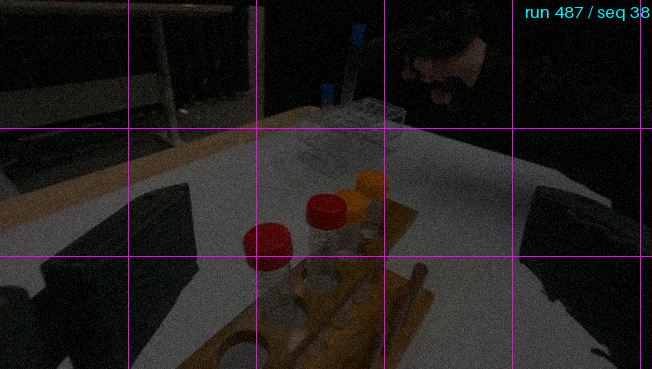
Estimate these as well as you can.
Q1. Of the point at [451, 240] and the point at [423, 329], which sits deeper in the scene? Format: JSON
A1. {"result": "point at [451, 240]"}

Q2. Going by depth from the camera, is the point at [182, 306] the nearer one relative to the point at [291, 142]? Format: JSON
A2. {"result": true}

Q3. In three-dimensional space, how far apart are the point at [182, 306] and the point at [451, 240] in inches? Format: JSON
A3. {"result_in": 10.9}

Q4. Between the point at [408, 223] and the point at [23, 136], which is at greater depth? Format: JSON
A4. {"result": "point at [23, 136]"}

